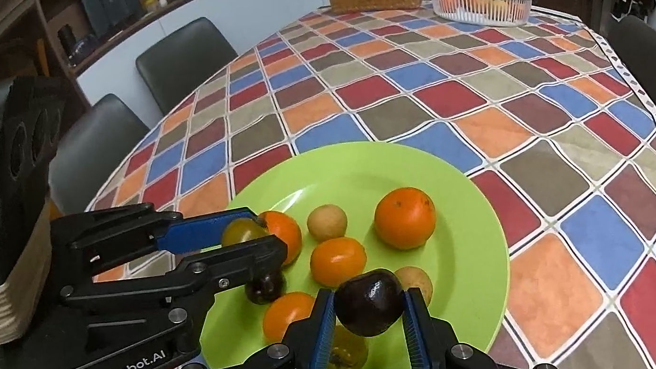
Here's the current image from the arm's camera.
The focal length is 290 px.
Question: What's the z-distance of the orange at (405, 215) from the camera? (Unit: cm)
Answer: 17.4

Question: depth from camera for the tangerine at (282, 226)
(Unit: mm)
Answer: 186

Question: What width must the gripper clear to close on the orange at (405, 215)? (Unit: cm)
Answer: 3.9

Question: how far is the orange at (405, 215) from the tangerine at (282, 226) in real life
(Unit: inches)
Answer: 3.2

